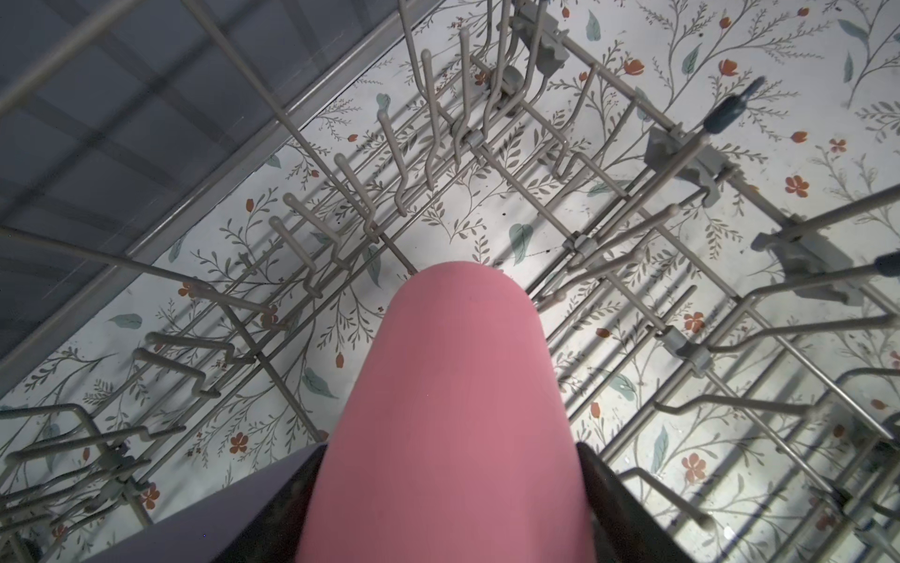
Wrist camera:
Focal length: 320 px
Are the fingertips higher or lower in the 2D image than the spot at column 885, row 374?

The fingertips are lower in the 2D image.

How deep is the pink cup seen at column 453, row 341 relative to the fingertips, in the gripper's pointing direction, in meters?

About 0.010 m along the axis.

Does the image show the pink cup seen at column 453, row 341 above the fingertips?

Yes.

